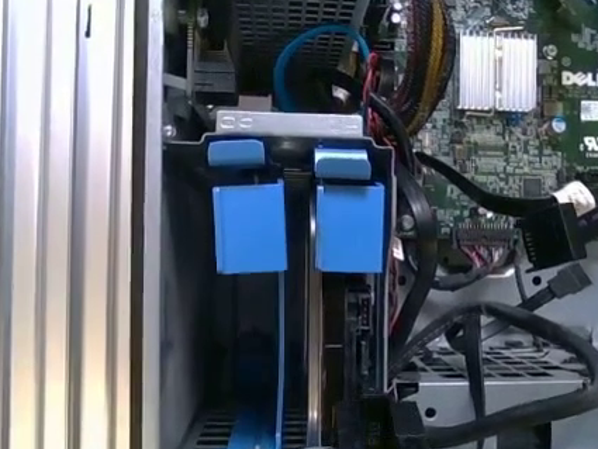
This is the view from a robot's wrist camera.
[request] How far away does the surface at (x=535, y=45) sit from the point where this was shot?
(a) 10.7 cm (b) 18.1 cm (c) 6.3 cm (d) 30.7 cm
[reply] d
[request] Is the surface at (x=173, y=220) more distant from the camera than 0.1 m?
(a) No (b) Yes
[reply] b
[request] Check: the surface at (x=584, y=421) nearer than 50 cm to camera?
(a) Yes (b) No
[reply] a
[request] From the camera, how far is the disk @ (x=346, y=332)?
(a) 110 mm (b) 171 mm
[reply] b
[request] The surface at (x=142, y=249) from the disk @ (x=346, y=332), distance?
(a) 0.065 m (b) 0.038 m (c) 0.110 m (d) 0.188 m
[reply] a
